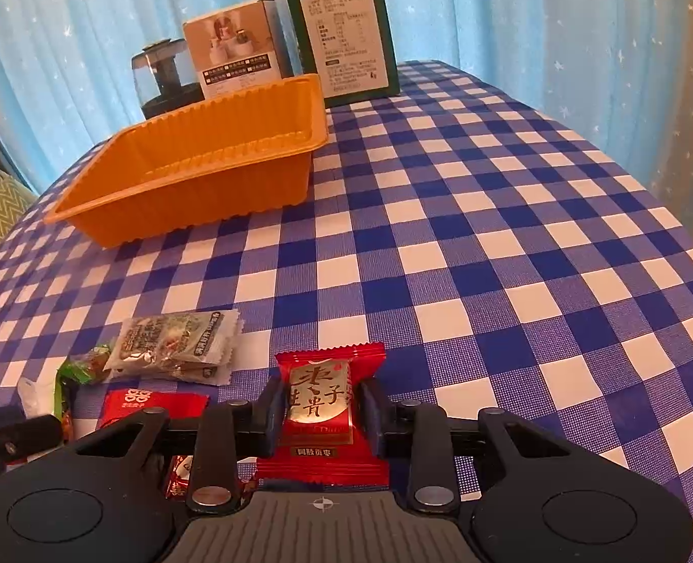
Pick the farther one: the red date-candy packet at column 321, row 404 or the blue-and-white checked tabletop at column 501, row 229. the blue-and-white checked tabletop
Pick the farther one: point column 538, row 227 or point column 13, row 283. point column 13, row 283
Pick the farther one: point column 584, row 63 or point column 249, row 331. point column 584, row 63
Pick the farther one: point column 481, row 69 or point column 402, row 432. point column 481, row 69
Looking at this photo, what's the depth of point column 407, row 133? 390 mm
I'd like to know the distance between the red date-candy packet at column 321, row 404 and the blue-and-white checked tabletop at column 501, row 229. 194 mm
